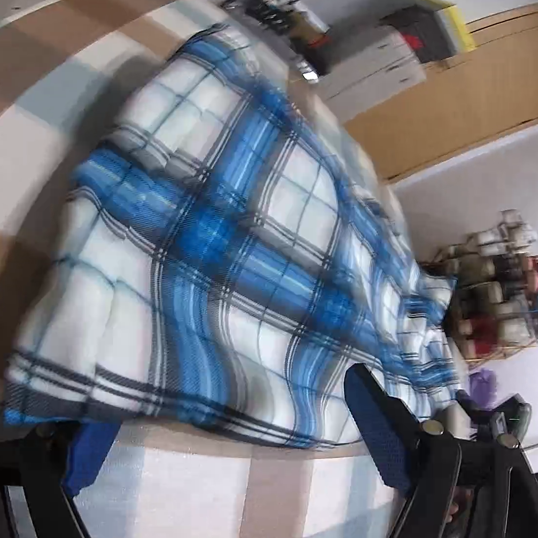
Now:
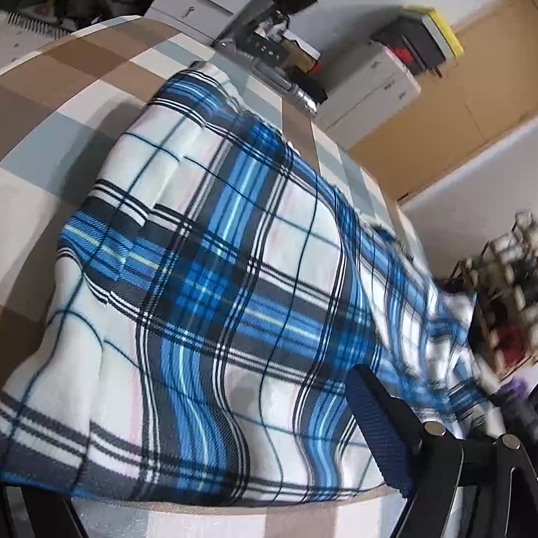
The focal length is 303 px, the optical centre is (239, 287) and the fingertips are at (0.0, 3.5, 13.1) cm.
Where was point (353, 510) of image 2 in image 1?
[328, 465]
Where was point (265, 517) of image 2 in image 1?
[250, 461]
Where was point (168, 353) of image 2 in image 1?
[180, 289]
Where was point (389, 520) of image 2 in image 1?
[360, 483]
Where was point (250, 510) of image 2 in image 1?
[238, 449]
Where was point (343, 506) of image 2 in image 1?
[320, 459]
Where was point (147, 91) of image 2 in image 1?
[164, 46]
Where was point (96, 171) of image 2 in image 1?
[111, 116]
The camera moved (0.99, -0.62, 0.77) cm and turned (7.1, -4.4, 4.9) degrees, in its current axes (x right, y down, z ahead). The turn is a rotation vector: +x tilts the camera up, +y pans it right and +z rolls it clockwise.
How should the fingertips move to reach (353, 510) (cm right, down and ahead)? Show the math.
Same point in image 1: (328, 465)
Lens distortion: too large to triangulate
Estimated depth ~ 15.3 cm
Right of the camera ~ 7.7 cm
Down from the camera ~ 15.1 cm
Offset = (right, down, depth) - fingertips = (7.7, 15.1, 15.3) - (0.0, 3.5, 13.1) = (7.7, 11.6, 2.2) cm
Between the fingers? no
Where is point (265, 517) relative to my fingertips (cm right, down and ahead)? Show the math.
Same point in image 1: (250, 461)
Lens distortion: too large to triangulate
Estimated depth ~ 11.4 cm
Right of the camera ~ 1.2 cm
Down from the camera ~ 11.0 cm
Offset = (right, down, depth) - fingertips = (1.2, 11.0, 11.4) - (0.0, 3.5, 13.1) = (1.2, 7.5, -1.7) cm
Between the fingers? no
